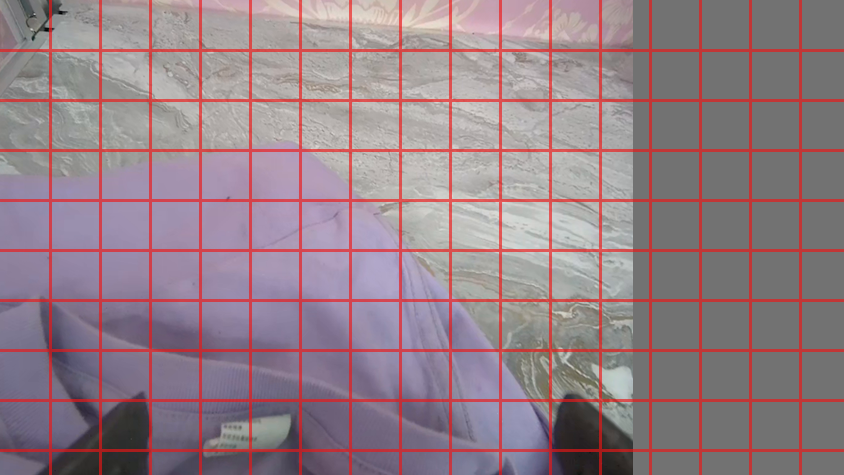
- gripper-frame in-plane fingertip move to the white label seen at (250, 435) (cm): left: 3.4 / down: 4.8
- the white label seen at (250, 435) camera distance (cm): 14.2
